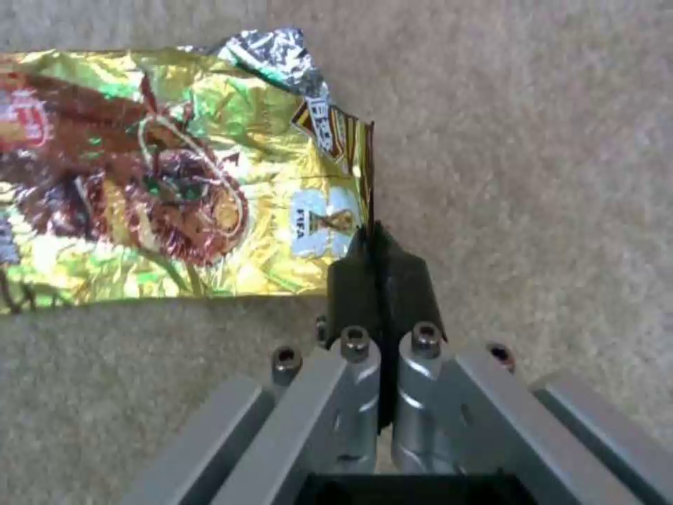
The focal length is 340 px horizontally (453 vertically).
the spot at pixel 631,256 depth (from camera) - 5.7 inches.
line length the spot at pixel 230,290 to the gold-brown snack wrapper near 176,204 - 1.3 inches.
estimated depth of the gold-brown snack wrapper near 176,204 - 5.3 inches.
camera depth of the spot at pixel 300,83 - 5.3 inches.
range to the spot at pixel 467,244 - 5.6 inches.
